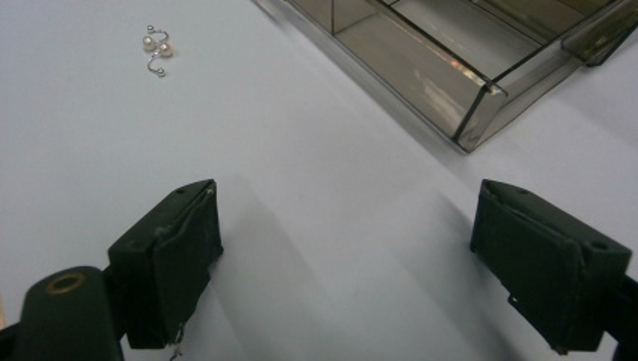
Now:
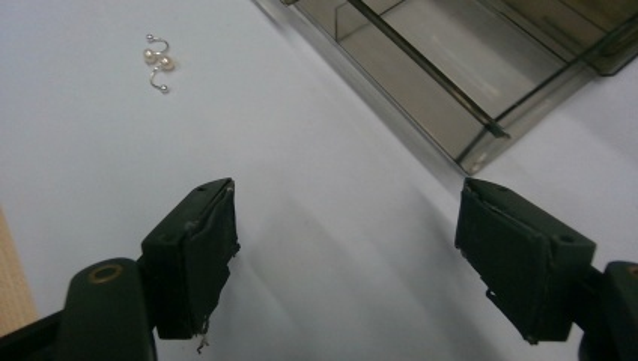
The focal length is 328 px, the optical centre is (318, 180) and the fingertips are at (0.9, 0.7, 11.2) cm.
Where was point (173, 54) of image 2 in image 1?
[172, 43]
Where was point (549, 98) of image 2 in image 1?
[541, 84]
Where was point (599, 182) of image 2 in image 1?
[598, 161]
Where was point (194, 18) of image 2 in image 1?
[195, 13]
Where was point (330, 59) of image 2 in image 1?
[326, 50]
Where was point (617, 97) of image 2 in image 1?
[606, 85]
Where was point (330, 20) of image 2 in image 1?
[326, 16]
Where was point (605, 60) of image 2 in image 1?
[590, 50]
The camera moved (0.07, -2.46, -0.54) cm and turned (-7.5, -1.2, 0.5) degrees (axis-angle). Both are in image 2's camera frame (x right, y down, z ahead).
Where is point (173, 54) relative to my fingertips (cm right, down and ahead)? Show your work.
Same point in image 1: (172, 43)
Lens distortion: small
Without the rotation = (172, 43) rotated by (7.5, 1.2, -0.5) degrees = (169, -8)
Parallax in y = -8 - 54 = -62 px
Pixels from centre = -8 - 180 = -188 px
Depth = (focal length * move down - pixels from centre * move ahead) / parallax = (328 * (-2.46) - (-188) * (-0.54)) / (-62) = (-806.88 - 101.52) / (-62) = -908.4 / (-62) = 14.7 cm
Right of the camera = (x - centre x) * depth / focal length = (173 - 318) * 14.7 / 328 = -6.5 cm
Down from the camera = (y - centre y) * depth / focal length = (54 - 180) * 14.7 / 328 = -5.6 cm
From the fingertips = (right, down, depth) - fingertips = (-6.5, -5.6, 14.7) - (0.9, 0.7, 11.2) = (-7.4, -6.3, 3.5) cm
If I closed now, would that point be between the fingertips? no
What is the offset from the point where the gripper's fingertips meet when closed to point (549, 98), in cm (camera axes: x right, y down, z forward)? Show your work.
Same point in image 1: (541, 84)
Lens distortion: small
Without the rotation = (541, 84) rotated by (7.5, 1.2, -0.5) degrees = (562, 31)
Parallax in y = 31 - 98 = -67 px
Pixels from centre = 31 - 180 = -149 px
Depth = (focal length * move down - pixels from centre * move ahead) / parallax = (328 * (-2.46) - (-149) * (-0.54)) / (-67) = (-806.88 - 80.46) / (-67) = -887.34 / (-67) = 13.2 cm
Right of the camera = (x - centre x) * depth / focal length = (549 - 318) * 13.2 / 328 = 9.3 cm
Down from the camera = (y - centre y) * depth / focal length = (98 - 180) * 13.2 / 328 = -3.3 cm
From the fingertips = (right, down, depth) - fingertips = (9.3, -3.3, 13.2) - (0.9, 0.7, 11.2) = (8.4, -4.0, 2.0) cm
If I closed now, would that point be between the fingertips? no
